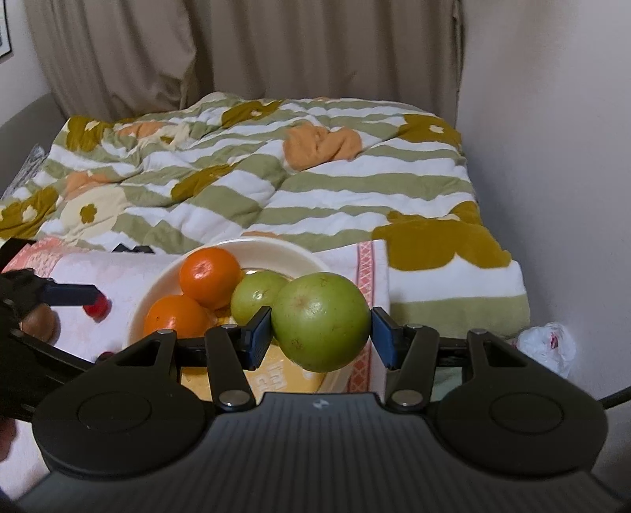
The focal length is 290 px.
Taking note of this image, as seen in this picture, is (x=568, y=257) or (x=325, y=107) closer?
(x=568, y=257)

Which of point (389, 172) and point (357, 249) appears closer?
point (357, 249)

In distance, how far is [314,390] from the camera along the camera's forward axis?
0.667 feet

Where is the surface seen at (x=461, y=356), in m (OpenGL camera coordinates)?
(0.047, -0.038, -0.085)

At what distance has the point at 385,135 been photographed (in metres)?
0.816

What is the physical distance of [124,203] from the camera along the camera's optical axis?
69.5cm

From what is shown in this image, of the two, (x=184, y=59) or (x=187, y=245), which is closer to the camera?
(x=187, y=245)

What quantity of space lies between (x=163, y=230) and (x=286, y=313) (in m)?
0.542

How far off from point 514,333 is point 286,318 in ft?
1.256

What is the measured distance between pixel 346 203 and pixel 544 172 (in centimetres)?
48.4

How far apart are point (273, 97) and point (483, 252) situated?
1.217 metres

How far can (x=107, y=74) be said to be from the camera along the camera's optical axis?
0.990 metres

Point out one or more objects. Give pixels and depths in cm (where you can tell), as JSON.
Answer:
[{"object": "large green apple", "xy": [320, 322], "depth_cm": 11.6}, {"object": "small apple", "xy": [256, 302]}]

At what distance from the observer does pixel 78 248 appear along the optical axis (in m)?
0.390

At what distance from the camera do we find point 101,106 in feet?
3.759

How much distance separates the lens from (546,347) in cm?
43.3

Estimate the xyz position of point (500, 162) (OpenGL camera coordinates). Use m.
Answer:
(0.544, 0.243, -0.745)

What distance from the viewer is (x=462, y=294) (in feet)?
1.195
